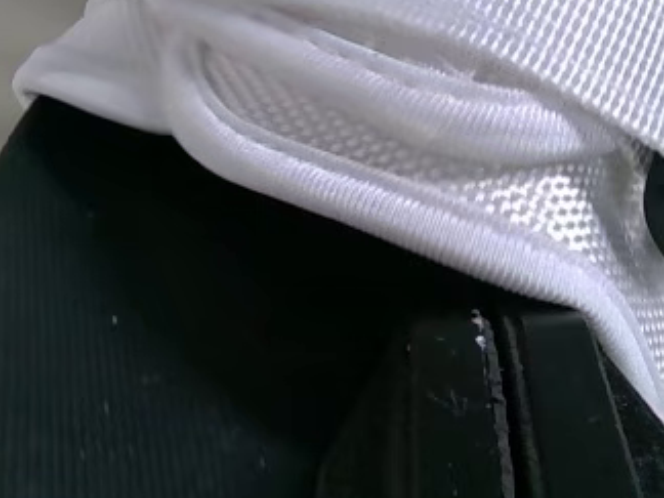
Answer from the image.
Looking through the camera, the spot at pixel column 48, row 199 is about 10.6 cm away.
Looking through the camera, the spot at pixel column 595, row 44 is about 8.1 cm away.
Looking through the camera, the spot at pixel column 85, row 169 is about 10.8 cm away.
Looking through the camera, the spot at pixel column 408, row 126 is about 7.7 cm away.
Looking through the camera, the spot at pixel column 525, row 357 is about 7.2 cm away.
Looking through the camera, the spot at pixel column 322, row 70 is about 8.0 cm away.
